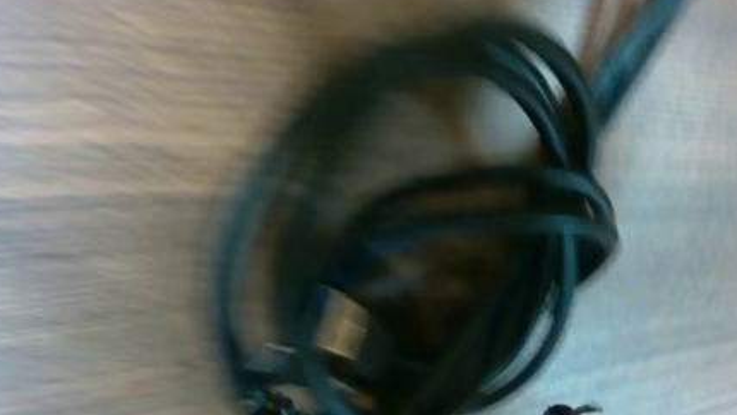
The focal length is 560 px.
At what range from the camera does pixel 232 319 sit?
0.481 feet

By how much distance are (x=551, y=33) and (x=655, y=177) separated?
74 mm

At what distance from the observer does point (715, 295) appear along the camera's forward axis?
0.761ft

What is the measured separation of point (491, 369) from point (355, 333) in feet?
0.127

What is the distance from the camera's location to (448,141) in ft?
0.509

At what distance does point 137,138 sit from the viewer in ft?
0.413

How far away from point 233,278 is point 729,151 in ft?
0.623

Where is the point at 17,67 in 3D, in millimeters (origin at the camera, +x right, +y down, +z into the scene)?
(-67, -27, 114)

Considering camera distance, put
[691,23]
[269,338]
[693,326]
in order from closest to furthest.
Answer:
[269,338] < [691,23] < [693,326]

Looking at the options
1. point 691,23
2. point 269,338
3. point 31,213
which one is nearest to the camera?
point 31,213

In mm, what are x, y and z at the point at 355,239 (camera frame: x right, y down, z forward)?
(-3, 8, 147)

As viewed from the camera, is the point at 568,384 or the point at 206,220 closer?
the point at 206,220

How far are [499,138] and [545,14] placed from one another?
0.120 feet

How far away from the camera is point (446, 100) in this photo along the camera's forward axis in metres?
0.151

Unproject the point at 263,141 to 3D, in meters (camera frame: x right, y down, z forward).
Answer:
(-0.025, -0.015, 0.136)

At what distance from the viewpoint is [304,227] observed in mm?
146

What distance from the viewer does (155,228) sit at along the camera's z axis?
13.3 centimetres

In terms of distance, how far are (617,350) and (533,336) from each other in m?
0.070

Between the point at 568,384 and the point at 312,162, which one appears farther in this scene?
the point at 568,384

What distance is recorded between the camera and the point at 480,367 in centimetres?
14.6

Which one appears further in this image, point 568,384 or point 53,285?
point 568,384

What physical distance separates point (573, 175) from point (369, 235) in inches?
2.22

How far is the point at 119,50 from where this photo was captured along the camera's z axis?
0.393ft
